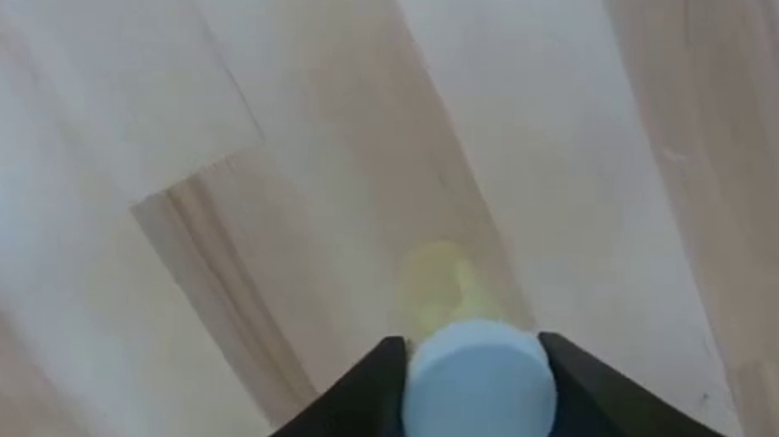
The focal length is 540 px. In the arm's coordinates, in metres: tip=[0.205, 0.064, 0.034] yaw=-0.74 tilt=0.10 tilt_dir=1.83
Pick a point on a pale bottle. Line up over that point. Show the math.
Pale bottle: at (478, 394)
Going straight down, the gripper lands at: (464, 358)
Offset right in the image: about 0.002 m
Offset up in the image: about 0.006 m, ignoring height (the point only appears below the landing spot because of the viewpoint)
Image right, in the arm's axes = (cos(yaw), sin(yaw)) = (cos(-0.74), sin(-0.74)) = (0.738, -0.674)
Image up, in the arm's axes = (-sin(yaw), cos(yaw)) = (0.674, 0.738)
Move = offset right * image right + offset up * image up = 0.002 * (0.738, -0.674) + 0.006 * (0.674, 0.738) = (0.006, 0.003) m
New position = tip + move = (0.205, 0.064) + (0.006, 0.003) = (0.211, 0.067) m
Length of the move = sqrt(0.006^2 + 0.003^2) = 0.007 m
Lined up before moving (within 0.02 m)? 0.007 < 0.02, so yes
